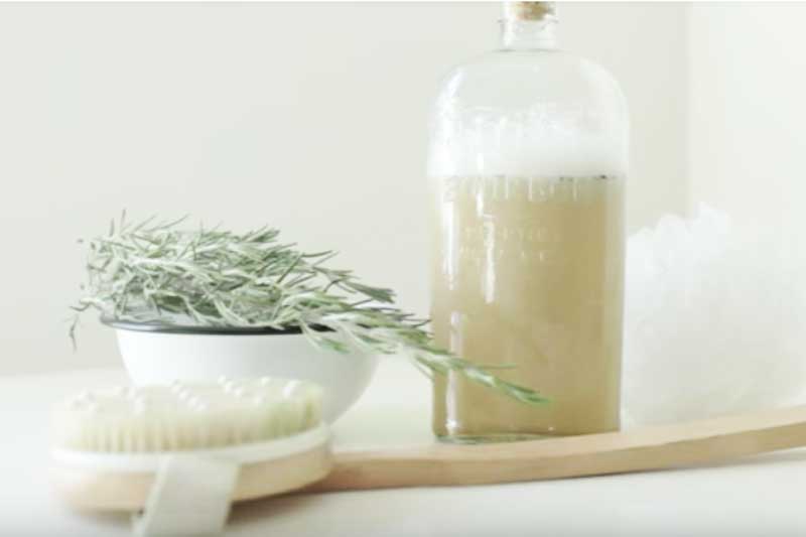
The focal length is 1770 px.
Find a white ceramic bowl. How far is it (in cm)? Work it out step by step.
Pixel: (242, 360)
Edge pixels: (119, 344), (371, 376)
Apparent size = √((371 - 119)² + (376 - 344)²) = 254 px
True size ≈ 13.2 cm
Depth = focal length · true size / apparent size = 1770 · 13.2 / 254 = 92.0 cm
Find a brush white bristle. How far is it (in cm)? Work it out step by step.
Pixel: (186, 416)
Edge pixels: (53, 424), (319, 404)
Apparent size = √((319 - 53)² + (424 - 404)²) = 267 px
True size ≈ 11.6 cm
Depth = focal length · true size / apparent size = 1770 · 11.6 / 267 = 76.9 cm
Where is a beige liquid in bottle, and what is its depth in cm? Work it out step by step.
Pixel: (530, 302)
Edge pixels: (528, 435), (530, 177)
Apparent size = √((530 - 528)² + (435 - 177)²) = 258 px
True size ≈ 13.6 cm
Depth = focal length · true size / apparent size = 1770 · 13.6 / 258 = 93.3 cm
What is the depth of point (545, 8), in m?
0.954
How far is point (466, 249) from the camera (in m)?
0.940
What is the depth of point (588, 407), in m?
0.938
